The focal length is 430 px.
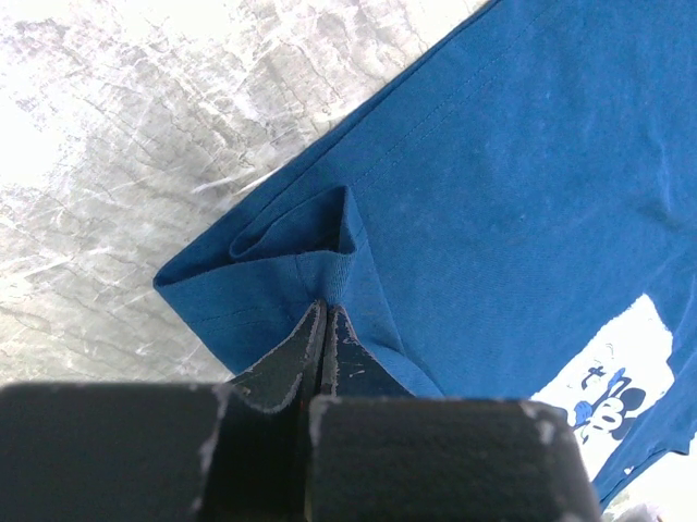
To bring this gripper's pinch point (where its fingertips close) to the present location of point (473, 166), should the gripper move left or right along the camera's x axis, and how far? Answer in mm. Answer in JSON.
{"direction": "right", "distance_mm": 67}

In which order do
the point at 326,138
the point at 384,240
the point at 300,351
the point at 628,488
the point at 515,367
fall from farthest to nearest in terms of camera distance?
the point at 628,488, the point at 515,367, the point at 384,240, the point at 326,138, the point at 300,351

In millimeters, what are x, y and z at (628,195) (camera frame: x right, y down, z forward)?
(176, -43, 263)

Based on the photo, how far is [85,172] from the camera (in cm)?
14.0

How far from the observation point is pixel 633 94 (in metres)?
0.228

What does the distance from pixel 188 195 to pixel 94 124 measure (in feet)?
0.121

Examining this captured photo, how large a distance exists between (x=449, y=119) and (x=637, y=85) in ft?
0.399

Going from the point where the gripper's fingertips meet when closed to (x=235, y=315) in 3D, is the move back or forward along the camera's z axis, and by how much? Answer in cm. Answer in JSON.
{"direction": "forward", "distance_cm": 2.1}

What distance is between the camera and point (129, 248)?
156mm

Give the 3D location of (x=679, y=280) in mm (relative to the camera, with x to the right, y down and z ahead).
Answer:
(271, 13, 343)

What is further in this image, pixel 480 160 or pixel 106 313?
pixel 480 160

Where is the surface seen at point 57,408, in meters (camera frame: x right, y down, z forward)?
(-0.023, 0.011, 0.033)

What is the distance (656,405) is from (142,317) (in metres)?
0.504

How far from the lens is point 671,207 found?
0.932 ft

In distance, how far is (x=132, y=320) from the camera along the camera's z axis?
16.9 centimetres

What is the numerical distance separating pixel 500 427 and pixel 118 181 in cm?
15.0

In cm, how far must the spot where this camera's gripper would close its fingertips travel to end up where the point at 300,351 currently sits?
5.0

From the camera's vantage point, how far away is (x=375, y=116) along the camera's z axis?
0.568ft

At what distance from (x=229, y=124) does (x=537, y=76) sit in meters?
0.144

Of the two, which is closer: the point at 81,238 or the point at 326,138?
the point at 81,238

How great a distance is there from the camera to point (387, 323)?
22.3 cm

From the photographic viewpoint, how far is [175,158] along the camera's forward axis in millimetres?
150

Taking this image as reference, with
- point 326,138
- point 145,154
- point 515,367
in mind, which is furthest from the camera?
point 515,367

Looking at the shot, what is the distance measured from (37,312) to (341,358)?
125mm

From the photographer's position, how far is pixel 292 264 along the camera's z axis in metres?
0.163

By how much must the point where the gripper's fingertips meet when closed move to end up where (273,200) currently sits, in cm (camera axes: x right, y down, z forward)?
(-2.3, -4.3, 2.0)
